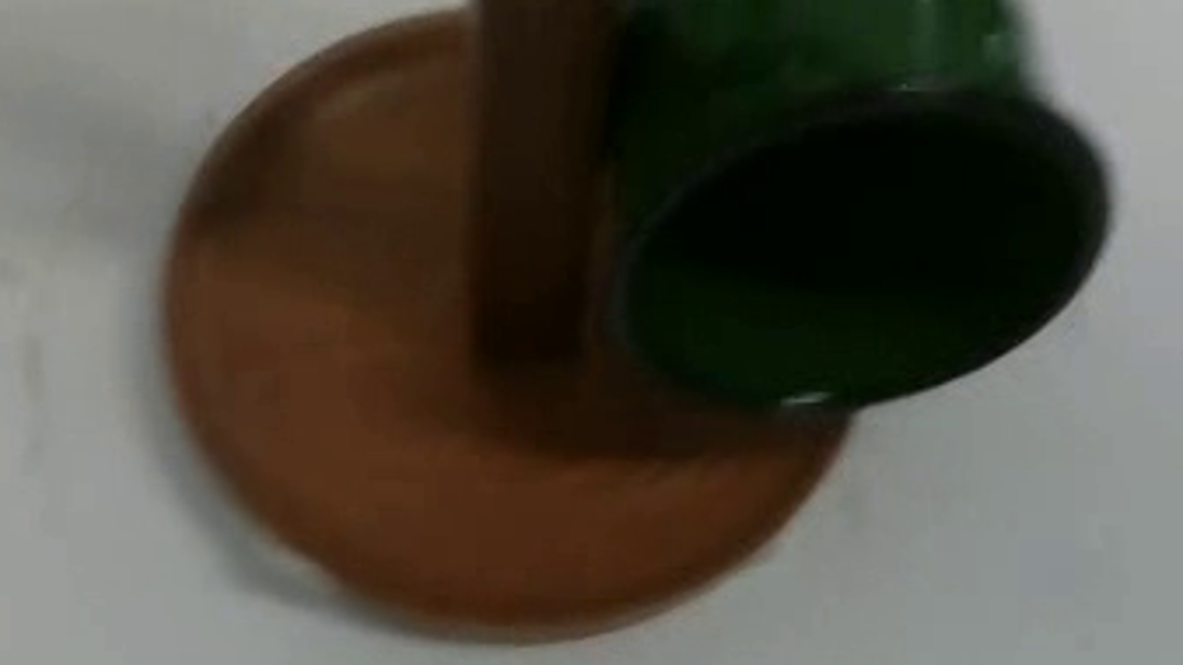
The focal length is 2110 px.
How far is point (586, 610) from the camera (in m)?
0.428
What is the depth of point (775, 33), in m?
0.345
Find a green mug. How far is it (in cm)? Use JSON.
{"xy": [866, 208], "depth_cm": 42.3}
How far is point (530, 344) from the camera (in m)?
0.424
